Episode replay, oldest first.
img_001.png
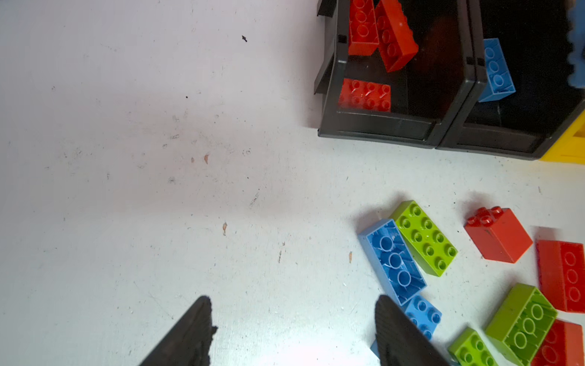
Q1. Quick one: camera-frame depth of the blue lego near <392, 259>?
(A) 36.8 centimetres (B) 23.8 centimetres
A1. (B)

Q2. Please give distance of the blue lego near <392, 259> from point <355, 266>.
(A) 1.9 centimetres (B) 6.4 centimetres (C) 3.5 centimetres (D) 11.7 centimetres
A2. (C)

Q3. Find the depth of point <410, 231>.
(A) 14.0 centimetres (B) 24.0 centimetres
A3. (B)

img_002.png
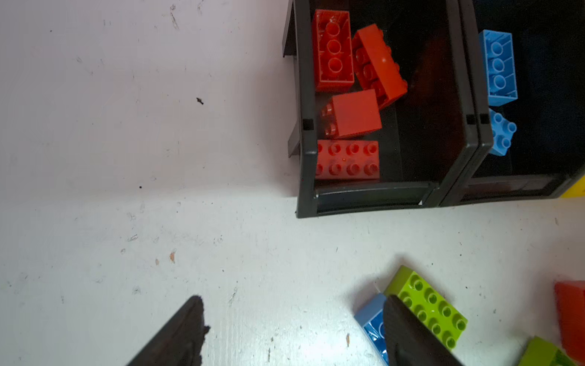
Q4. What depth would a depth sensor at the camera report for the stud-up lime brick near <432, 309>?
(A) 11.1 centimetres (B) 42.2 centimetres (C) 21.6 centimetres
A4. (C)

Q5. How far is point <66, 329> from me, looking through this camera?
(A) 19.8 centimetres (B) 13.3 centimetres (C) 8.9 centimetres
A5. (A)

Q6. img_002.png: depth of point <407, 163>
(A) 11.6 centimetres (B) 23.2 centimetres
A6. (B)

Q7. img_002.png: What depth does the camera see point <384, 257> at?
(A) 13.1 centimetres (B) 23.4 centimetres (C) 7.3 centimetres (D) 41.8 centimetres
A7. (B)

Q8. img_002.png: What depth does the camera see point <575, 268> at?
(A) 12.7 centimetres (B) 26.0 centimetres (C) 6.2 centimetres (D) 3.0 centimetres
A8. (B)

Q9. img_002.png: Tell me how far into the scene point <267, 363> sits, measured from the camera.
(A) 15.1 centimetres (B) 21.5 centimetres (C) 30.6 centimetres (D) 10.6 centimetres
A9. (B)

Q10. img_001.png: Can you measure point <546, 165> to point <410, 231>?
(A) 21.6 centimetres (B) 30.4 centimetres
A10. (A)

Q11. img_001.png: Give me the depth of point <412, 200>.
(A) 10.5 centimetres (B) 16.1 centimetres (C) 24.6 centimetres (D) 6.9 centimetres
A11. (C)

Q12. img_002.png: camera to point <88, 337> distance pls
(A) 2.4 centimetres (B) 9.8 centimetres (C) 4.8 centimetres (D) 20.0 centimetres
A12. (D)

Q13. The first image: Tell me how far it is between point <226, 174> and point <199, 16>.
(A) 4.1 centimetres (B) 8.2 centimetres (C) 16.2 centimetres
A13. (C)

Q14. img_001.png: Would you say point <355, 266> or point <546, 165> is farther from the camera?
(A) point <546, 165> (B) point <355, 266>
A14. (A)

